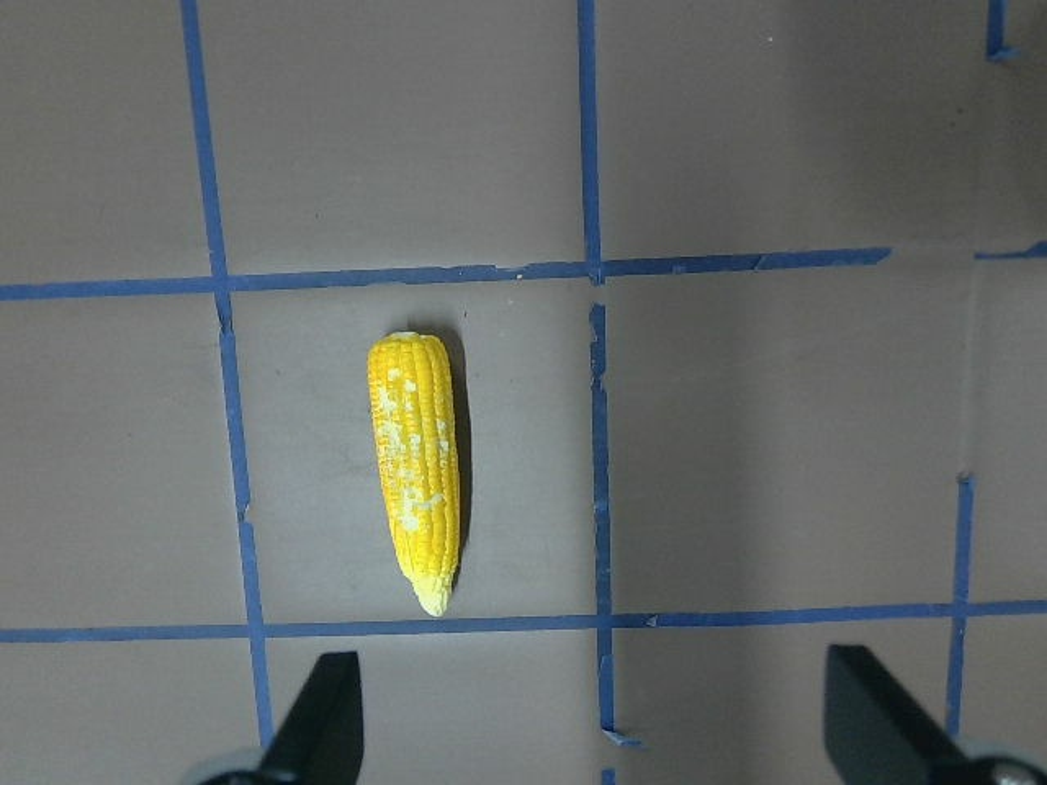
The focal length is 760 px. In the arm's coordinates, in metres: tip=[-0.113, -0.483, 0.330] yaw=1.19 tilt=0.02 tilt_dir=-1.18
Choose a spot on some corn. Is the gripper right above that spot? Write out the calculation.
Corn: at (409, 368)
Where the gripper would land: (557, 418)
Error right in the picture ~ -0.087 m
Error up in the picture ~ 0.039 m
Picture right, in the arm's axes = (cos(yaw), sin(yaw)) = (cos(1.19), sin(1.19)) = (0.372, 0.928)
Picture up, in the arm's axes = (-sin(yaw), cos(yaw)) = (-0.928, 0.372)
Move = error right * picture right + error up * picture up = -0.087 * (0.372, 0.928) + 0.039 * (-0.928, 0.372) = (-0.069, -0.066) m
Target = tip + move = (-0.113, -0.483) + (-0.069, -0.066) = (-0.182, -0.549) m
Length of the move = sqrt((-0.069)**2 + (-0.066)**2) = 0.095 m
Lined up (within 0.02 m)? 0.095 >= 0.02, so no
